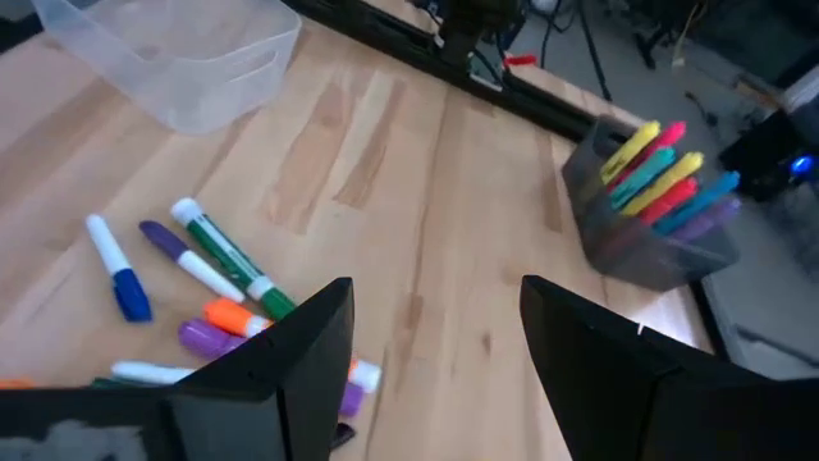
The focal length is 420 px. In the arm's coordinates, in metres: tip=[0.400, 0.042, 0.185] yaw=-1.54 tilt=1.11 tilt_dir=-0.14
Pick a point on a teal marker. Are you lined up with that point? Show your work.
Teal marker: pixel (248, 277)
Spot straight below the gripper: (316, 459)
Offset right in the image ~ -0.065 m
Offset up in the image ~ 0.103 m
Image right, in the arm's axes = (cos(yaw), sin(yaw)) = (cos(-1.54), sin(-1.54)) = (0.031, -1.000)
Image up, in the arm's axes = (-sin(yaw), cos(yaw)) = (1.000, 0.031)
Move = offset right * image right + offset up * image up = -0.065 * (0.031, -1.000) + 0.103 * (1.000, 0.031) = (0.101, 0.068) m
New position = tip + move = (0.400, 0.042) + (0.101, 0.068) = (0.501, 0.110) m
Length of the move = sqrt(0.101**2 + 0.068**2) = 0.122 m
Lined up (within 0.02 m)? 0.122 >= 0.02, so no
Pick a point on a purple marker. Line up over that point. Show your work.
Purple marker: pixel (160, 236)
Spot straight below the gripper: (316, 459)
Offset right in the image ~ -0.129 m
Offset up in the image ~ 0.123 m
Image right, in the arm's axes = (cos(yaw), sin(yaw)) = (cos(-1.54), sin(-1.54)) = (0.031, -1.000)
Image up, in the arm's axes = (-sin(yaw), cos(yaw)) = (1.000, 0.031)
Move = offset right * image right + offset up * image up = -0.129 * (0.031, -1.000) + 0.123 * (1.000, 0.031) = (0.119, 0.133) m
New position = tip + move = (0.400, 0.042) + (0.119, 0.133) = (0.519, 0.175) m
Length of the move = sqrt(0.119**2 + 0.133**2) = 0.178 m
Lined up before the move (within 0.02 m)? 0.178 >= 0.02, so no
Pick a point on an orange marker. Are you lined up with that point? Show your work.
Orange marker: pixel (228, 315)
Spot straight below the gripper: (316, 459)
Offset right in the image ~ -0.071 m
Offset up in the image ~ 0.073 m
Image right, in the arm's axes = (cos(yaw), sin(yaw)) = (cos(-1.54), sin(-1.54)) = (0.031, -1.000)
Image up, in the arm's axes = (-sin(yaw), cos(yaw)) = (1.000, 0.031)
Move = offset right * image right + offset up * image up = -0.071 * (0.031, -1.000) + 0.073 * (1.000, 0.031) = (0.071, 0.073) m
New position = tip + move = (0.400, 0.042) + (0.071, 0.073) = (0.471, 0.115) m
Length of the move = sqrt(0.071**2 + 0.073**2) = 0.102 m
Lined up (within 0.02 m)? 0.102 >= 0.02, so no
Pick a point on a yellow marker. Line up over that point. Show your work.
Yellow marker: pixel (646, 133)
Spot straight below the gripper: (316, 459)
Offset right in the image ~ 0.290 m
Offset up in the image ~ 0.311 m
Image right, in the arm's axes = (cos(yaw), sin(yaw)) = (cos(-1.54), sin(-1.54)) = (0.031, -1.000)
Image up, in the arm's axes = (-sin(yaw), cos(yaw)) = (1.000, 0.031)
Move = offset right * image right + offset up * image up = 0.290 * (0.031, -1.000) + 0.311 * (1.000, 0.031) = (0.320, -0.280) m
New position = tip + move = (0.400, 0.042) + (0.320, -0.280) = (0.720, -0.238) m
Length of the move = sqrt(0.320**2 + (-0.280)**2) = 0.425 m
Lined up before the move (within 0.02 m)? 0.425 >= 0.02, so no
